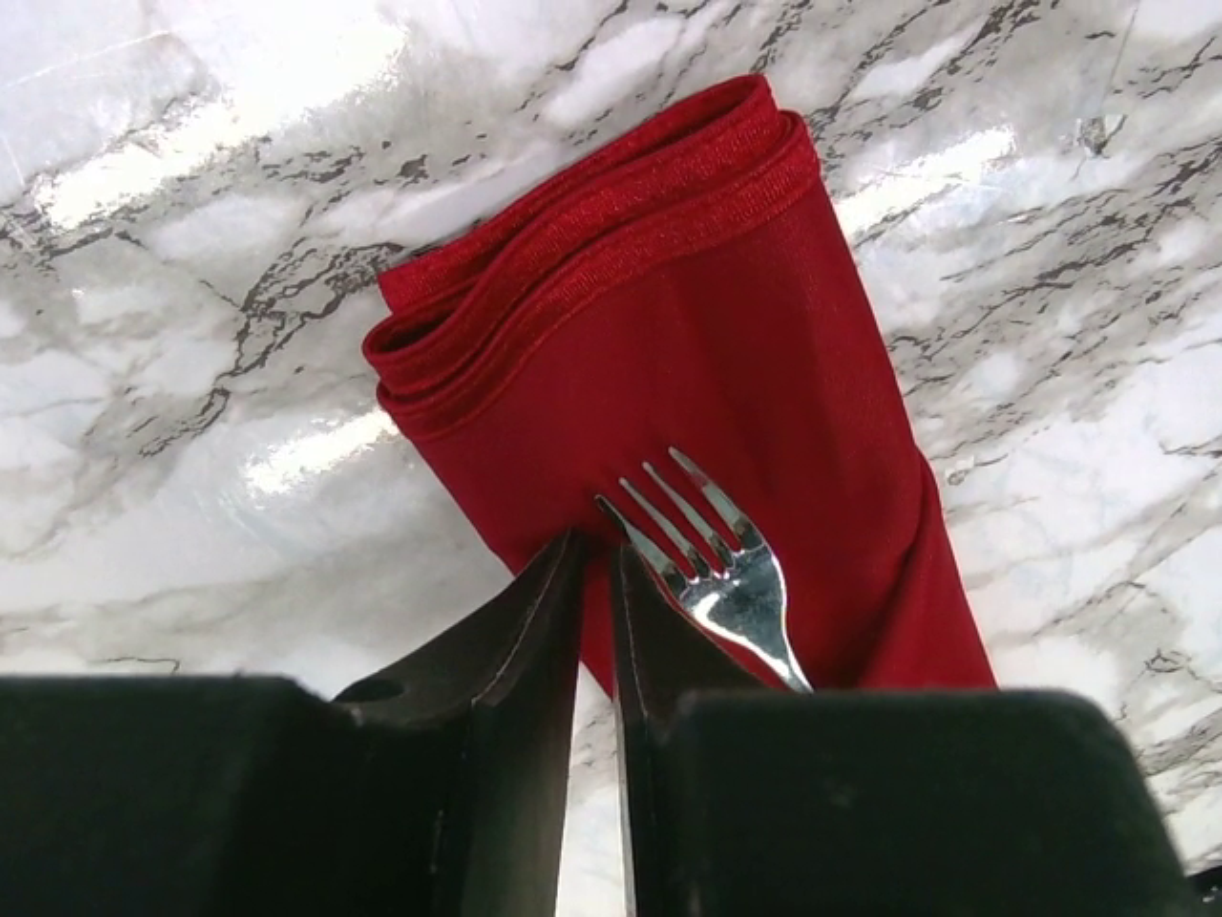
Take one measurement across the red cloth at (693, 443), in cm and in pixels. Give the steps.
Actual span ~ 8.6 cm
Opposite edges: (474, 524), (890, 372)
Apparent span = sqrt((890 - 474)**2 + (524 - 372)**2) = 443 px
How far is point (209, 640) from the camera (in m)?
0.159
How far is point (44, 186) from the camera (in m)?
0.113
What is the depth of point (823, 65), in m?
0.120
